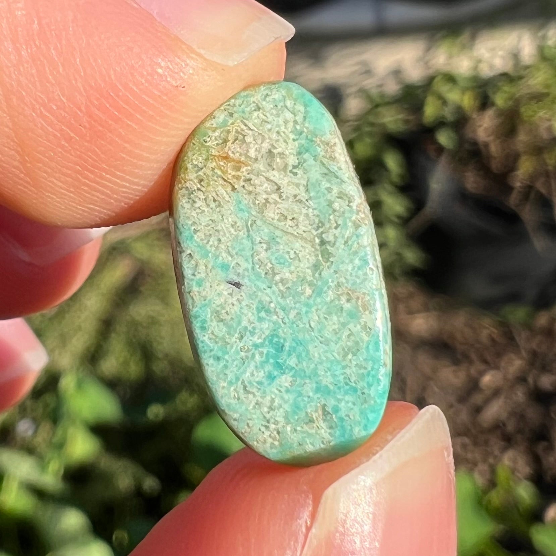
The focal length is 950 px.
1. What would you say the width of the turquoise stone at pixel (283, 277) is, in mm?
12 mm
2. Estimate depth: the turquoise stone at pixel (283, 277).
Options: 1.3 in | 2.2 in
2.2 in
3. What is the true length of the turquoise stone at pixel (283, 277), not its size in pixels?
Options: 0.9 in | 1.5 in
0.9 in
